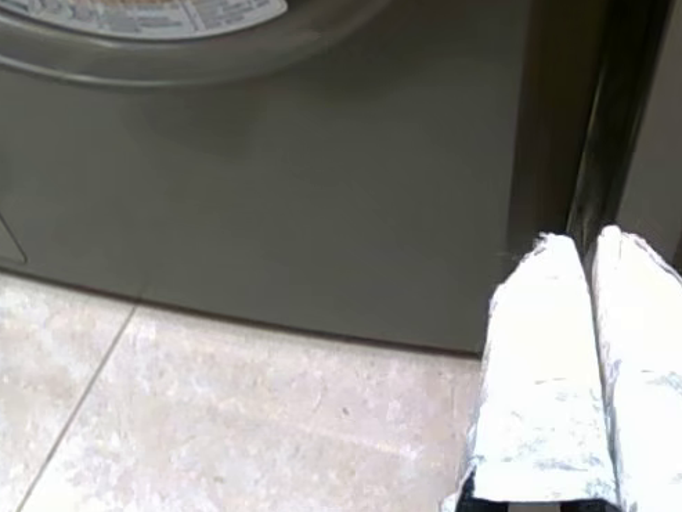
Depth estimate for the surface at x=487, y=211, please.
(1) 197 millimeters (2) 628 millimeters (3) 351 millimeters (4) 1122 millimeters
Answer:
(2)
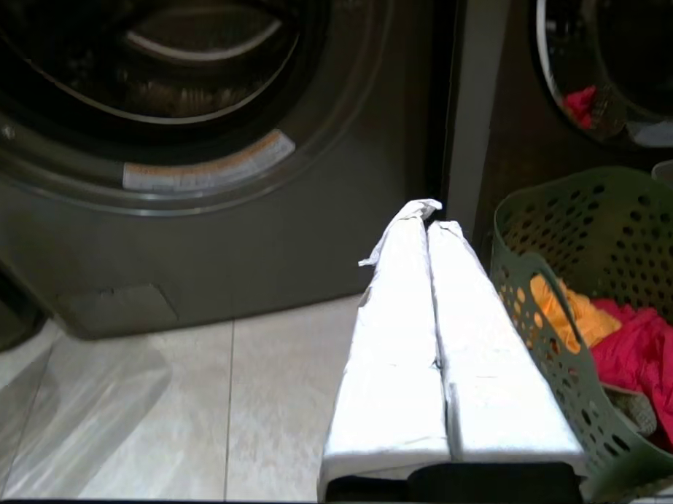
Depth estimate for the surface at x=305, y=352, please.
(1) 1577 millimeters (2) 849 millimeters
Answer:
(2)
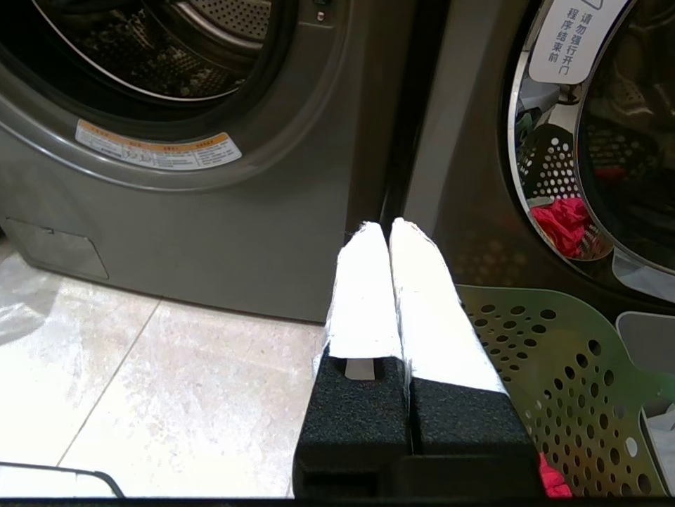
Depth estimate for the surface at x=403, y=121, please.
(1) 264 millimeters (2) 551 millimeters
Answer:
(2)
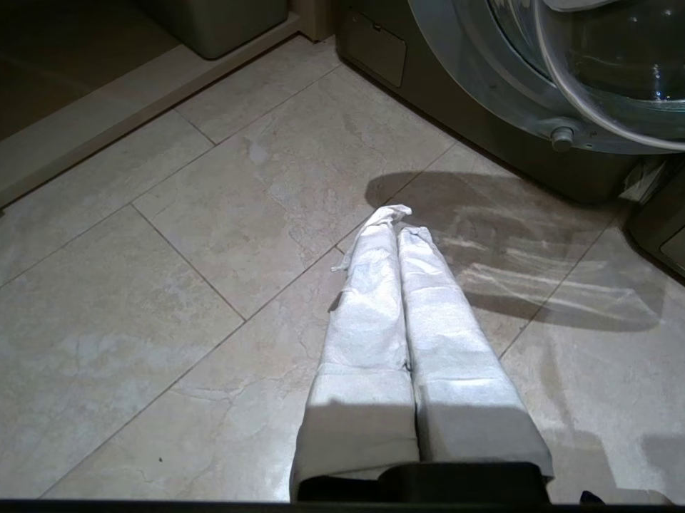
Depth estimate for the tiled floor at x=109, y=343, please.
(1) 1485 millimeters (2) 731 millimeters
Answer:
(2)
